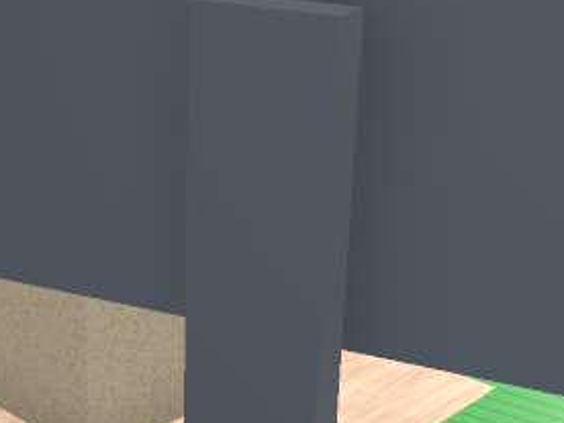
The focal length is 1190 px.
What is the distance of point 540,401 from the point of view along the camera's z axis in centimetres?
75.2

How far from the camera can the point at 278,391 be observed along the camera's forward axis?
447mm

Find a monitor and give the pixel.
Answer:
(477, 137)

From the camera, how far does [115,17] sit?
0.46 m

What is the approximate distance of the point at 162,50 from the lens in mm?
457
